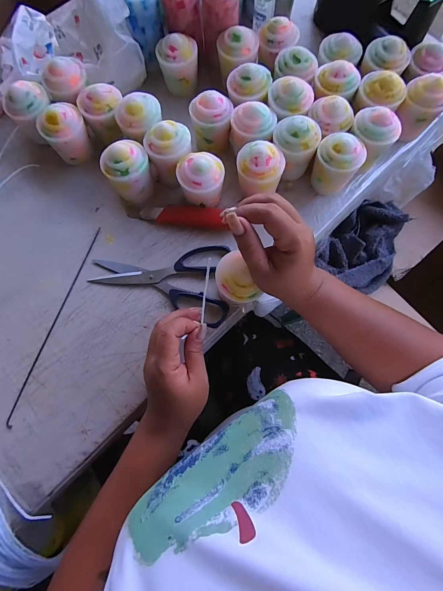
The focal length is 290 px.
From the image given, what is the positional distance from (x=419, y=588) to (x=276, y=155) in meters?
0.369

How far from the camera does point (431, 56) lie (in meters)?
0.378

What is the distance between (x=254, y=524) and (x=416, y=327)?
257mm

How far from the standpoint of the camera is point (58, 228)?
15.50 inches

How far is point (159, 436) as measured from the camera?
290 mm

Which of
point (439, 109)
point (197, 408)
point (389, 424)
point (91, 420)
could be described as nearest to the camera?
point (389, 424)

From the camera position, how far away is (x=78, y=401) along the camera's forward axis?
33.7cm

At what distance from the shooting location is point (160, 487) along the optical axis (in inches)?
9.60

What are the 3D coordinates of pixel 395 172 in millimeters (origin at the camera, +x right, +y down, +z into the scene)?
(276, -195, 460)

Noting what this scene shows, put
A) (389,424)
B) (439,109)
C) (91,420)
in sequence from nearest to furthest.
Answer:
(389,424)
(91,420)
(439,109)

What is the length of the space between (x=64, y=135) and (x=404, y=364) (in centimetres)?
48.5

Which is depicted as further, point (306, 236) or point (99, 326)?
point (99, 326)

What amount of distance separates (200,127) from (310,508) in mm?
415

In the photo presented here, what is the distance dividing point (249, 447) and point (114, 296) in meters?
0.238

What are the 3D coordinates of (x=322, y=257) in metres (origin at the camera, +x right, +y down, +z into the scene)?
(0.142, -0.053, 0.409)

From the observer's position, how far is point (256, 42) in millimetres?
404

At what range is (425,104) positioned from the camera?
36.9 centimetres

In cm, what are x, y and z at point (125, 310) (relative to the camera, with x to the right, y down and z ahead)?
(-12.0, 1.9, 36.3)

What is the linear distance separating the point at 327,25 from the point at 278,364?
54.9 centimetres

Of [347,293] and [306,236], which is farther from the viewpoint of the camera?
[347,293]

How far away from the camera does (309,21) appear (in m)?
0.488

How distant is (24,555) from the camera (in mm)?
319

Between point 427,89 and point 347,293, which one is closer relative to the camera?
point 347,293
